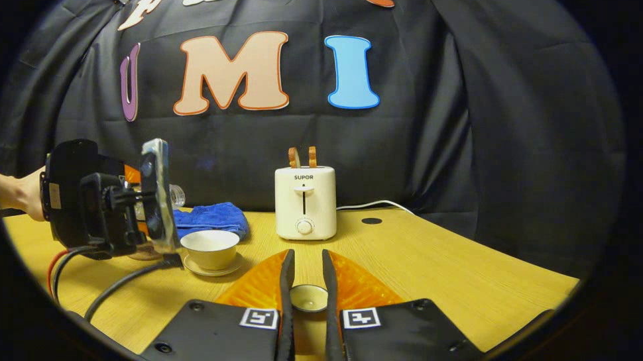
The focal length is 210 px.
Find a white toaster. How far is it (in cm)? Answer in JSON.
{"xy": [305, 185], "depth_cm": 41.2}
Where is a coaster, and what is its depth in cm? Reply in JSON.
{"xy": [191, 264], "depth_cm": 24.9}
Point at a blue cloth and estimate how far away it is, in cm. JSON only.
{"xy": [220, 216], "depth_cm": 46.2}
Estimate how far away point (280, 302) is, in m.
0.076
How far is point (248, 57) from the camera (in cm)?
60.3
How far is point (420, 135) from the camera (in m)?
0.636
